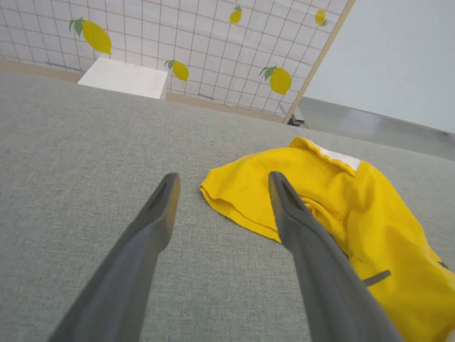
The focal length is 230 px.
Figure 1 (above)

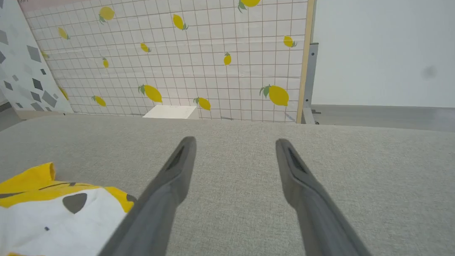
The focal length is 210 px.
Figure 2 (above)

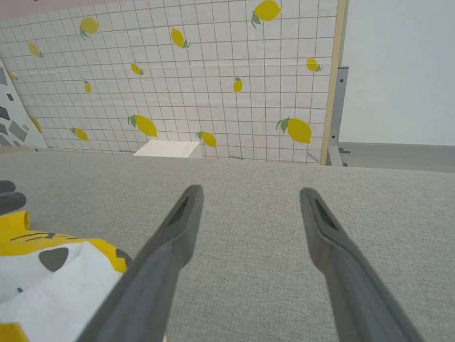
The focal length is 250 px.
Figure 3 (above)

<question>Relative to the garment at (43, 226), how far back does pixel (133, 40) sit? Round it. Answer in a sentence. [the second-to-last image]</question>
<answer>Relative to the garment at (43, 226), pixel (133, 40) is further back by 28 inches.</answer>
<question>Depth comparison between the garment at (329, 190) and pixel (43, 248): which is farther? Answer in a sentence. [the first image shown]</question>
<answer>Comparing the garment at (329, 190) with pixel (43, 248), the object at greater depth is the garment at (329, 190).</answer>
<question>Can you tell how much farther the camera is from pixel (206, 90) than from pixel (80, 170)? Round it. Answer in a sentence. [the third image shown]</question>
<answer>Relative to the camera, pixel (206, 90) is deeper than pixel (80, 170) by 17 inches.</answer>
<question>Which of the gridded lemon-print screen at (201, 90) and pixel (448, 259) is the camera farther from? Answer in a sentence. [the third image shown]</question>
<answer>Comparing the gridded lemon-print screen at (201, 90) with pixel (448, 259), the object at greater depth is the gridded lemon-print screen at (201, 90).</answer>
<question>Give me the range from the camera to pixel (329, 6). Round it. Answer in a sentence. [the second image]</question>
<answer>Pixel (329, 6) is at a depth of 32 inches.</answer>
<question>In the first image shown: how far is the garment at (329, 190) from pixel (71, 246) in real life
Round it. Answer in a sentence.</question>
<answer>In the real scene, pixel (71, 246) and the garment at (329, 190) are separated by 8 inches, point to point.</answer>
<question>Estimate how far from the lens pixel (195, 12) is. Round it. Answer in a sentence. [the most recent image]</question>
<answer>The z-distance from the camera to pixel (195, 12) is 29 inches.</answer>
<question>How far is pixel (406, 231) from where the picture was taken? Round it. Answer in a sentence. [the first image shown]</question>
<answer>The range from the camera to pixel (406, 231) is 8 inches.</answer>
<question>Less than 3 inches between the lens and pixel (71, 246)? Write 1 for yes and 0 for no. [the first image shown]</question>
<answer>0</answer>
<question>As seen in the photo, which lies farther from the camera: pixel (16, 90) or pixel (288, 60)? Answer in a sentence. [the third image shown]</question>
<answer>Out of pixel (16, 90) and pixel (288, 60), the one further from the camera is pixel (16, 90).</answer>
